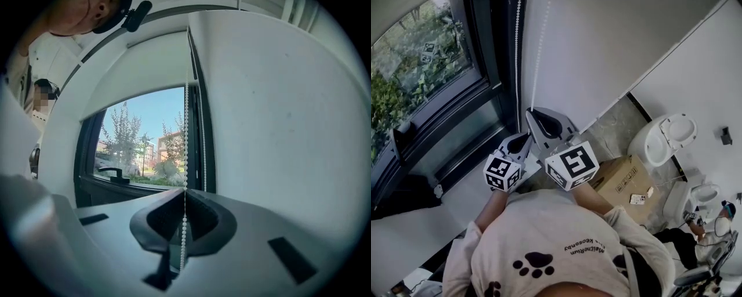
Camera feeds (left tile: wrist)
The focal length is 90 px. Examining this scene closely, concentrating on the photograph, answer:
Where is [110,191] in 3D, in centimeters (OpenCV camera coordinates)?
(-31.5, 18.6, 27.6)

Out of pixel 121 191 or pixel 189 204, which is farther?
pixel 121 191

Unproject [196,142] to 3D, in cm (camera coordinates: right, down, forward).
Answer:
(3.1, -1.4, 27.6)

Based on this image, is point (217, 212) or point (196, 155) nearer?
point (217, 212)

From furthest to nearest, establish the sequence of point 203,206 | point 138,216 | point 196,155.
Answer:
1. point 196,155
2. point 203,206
3. point 138,216

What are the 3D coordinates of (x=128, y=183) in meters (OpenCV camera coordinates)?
(-0.241, 0.153, 0.309)

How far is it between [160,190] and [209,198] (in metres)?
0.247

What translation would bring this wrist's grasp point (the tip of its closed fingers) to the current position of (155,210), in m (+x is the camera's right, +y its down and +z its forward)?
(-0.018, -0.003, -0.047)

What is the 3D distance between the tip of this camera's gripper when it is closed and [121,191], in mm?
311

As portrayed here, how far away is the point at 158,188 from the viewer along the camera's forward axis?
0.287 metres

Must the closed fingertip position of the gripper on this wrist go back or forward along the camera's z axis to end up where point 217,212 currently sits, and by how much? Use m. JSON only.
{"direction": "back", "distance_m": 0.049}

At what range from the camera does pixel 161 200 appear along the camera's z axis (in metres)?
0.074

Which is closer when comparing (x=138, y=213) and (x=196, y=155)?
(x=138, y=213)

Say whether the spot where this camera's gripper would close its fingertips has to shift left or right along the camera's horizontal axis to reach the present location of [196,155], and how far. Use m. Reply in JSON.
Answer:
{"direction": "right", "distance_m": 0.039}

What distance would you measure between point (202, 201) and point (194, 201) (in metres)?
0.015

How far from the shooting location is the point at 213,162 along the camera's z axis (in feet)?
0.705

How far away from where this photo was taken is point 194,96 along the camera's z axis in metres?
0.315

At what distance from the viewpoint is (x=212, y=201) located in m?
0.073

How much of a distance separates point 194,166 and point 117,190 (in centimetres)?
31.0

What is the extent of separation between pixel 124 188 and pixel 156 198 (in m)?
0.301

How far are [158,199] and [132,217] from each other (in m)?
0.033

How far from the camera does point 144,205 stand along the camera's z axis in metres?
0.063

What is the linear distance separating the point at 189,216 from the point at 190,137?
22.1cm

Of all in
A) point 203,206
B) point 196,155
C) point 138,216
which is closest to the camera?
point 138,216

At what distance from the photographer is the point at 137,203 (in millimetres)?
63

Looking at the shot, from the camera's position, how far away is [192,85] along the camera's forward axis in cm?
32.3

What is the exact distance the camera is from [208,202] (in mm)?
71
